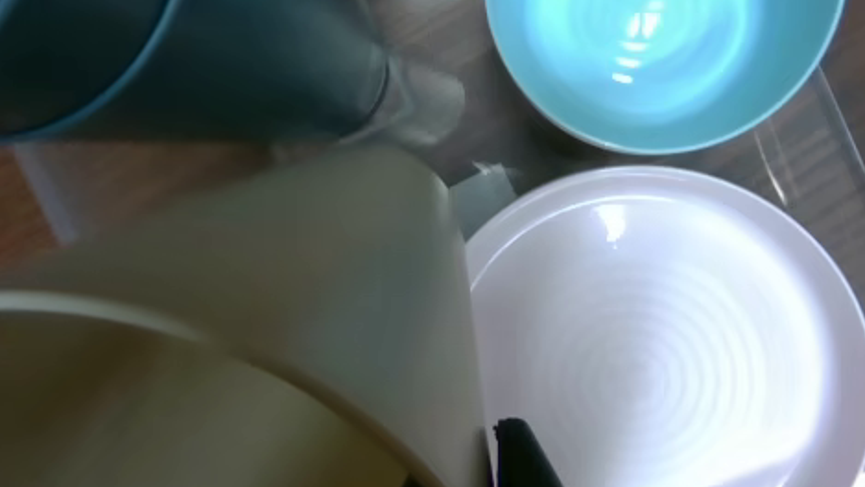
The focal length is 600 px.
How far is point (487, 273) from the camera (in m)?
0.25
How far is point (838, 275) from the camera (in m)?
0.23
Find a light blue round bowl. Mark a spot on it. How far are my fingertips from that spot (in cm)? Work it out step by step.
Where the fingertips would meet: pixel (483, 440), depth ≈ 9.5 cm
Light blue round bowl: pixel (663, 6), depth ≈ 23.8 cm
Ahead = object depth − fingertip depth = 23.8 − 9.5 = 14.3 cm
Right of the fingertips ≈ 7.0 cm
Down from the fingertips ≈ -12.2 cm
Total distance = √(ahead² + right² + down²) = √(14.3² + 7.0² + (-12.2)²) = 20.1 cm
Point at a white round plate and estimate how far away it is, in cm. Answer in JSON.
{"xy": [672, 377], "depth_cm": 25.9}
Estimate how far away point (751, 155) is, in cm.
27.1
